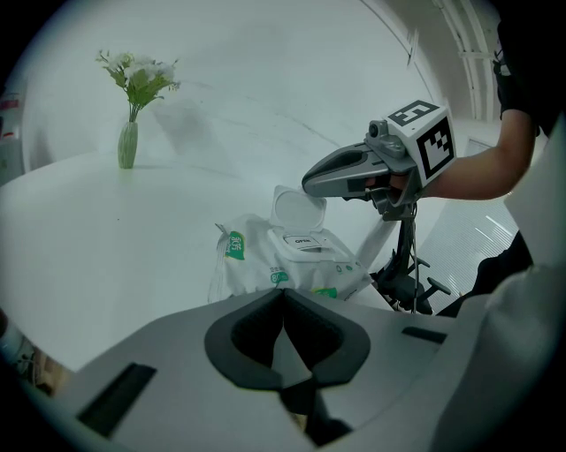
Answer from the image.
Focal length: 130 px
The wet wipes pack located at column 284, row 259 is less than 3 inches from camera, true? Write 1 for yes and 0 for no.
0
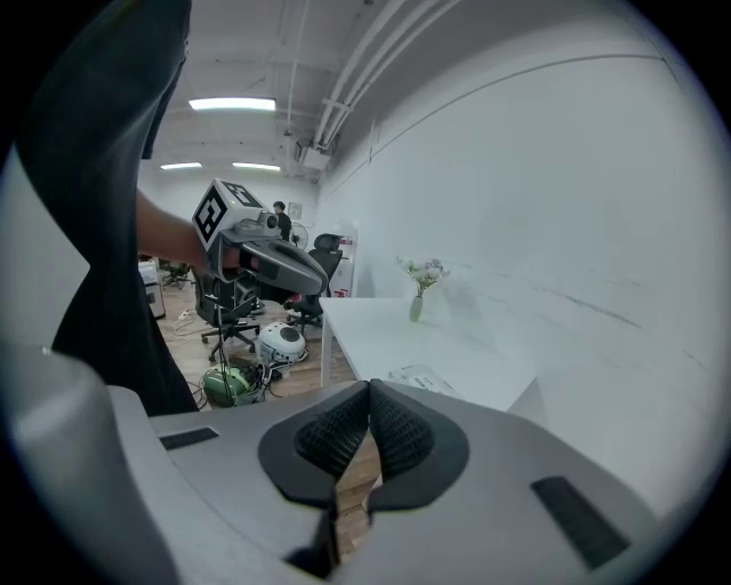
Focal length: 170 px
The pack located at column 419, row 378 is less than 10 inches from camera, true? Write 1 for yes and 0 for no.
0
